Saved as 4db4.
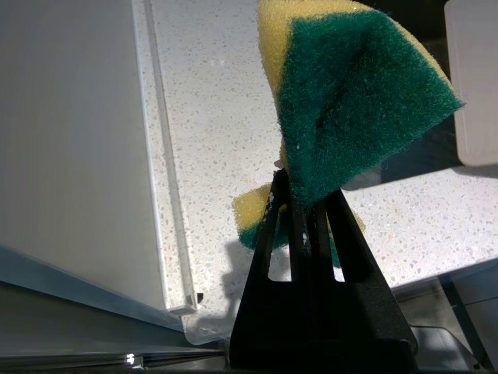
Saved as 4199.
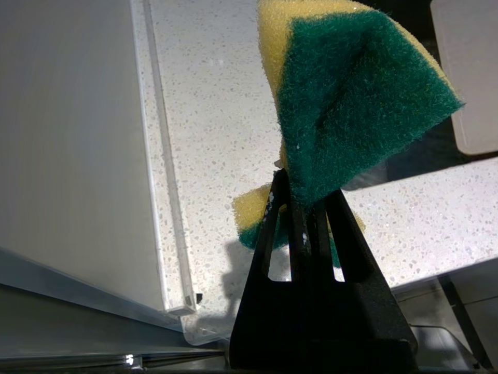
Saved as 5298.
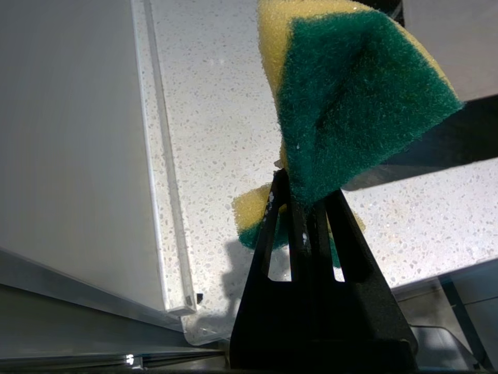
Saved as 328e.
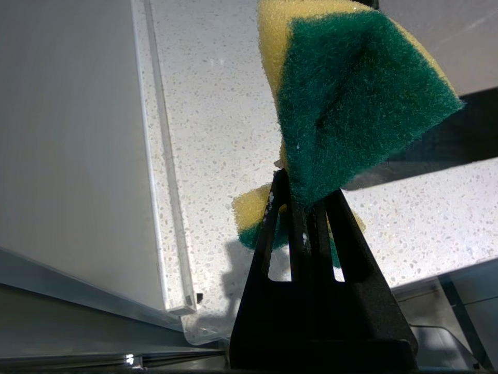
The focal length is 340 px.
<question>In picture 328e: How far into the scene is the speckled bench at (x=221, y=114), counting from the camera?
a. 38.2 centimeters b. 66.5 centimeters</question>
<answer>a</answer>
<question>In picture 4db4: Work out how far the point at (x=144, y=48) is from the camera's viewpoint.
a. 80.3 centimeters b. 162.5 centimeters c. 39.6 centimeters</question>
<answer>c</answer>
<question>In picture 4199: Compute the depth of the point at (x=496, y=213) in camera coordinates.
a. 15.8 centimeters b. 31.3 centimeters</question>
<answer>b</answer>
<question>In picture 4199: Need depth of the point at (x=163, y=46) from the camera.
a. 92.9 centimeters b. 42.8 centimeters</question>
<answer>b</answer>
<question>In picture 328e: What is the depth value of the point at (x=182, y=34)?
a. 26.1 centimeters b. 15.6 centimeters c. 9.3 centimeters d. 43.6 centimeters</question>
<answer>d</answer>
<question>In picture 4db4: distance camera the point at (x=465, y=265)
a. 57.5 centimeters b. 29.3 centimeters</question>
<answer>b</answer>
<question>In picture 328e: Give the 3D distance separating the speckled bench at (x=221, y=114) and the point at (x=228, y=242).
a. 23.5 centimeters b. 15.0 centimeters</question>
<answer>b</answer>
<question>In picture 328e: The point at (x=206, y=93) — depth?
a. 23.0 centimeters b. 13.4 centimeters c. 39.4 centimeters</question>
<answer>c</answer>
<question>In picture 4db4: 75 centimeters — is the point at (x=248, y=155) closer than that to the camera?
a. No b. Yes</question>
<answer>b</answer>
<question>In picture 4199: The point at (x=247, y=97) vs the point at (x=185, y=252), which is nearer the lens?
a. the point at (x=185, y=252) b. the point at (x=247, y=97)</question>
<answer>a</answer>
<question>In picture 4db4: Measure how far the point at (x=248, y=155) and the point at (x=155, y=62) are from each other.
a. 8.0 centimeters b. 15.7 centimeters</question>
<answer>b</answer>
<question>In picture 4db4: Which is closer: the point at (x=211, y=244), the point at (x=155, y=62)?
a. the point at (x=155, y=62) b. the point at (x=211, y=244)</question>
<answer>b</answer>
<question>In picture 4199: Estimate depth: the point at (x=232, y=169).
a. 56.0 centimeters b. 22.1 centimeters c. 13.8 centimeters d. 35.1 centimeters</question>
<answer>d</answer>
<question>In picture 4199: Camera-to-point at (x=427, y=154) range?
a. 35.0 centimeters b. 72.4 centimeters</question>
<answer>a</answer>
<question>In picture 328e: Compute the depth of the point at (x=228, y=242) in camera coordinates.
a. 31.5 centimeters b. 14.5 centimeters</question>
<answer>a</answer>
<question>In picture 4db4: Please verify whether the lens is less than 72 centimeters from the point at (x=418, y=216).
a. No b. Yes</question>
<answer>b</answer>
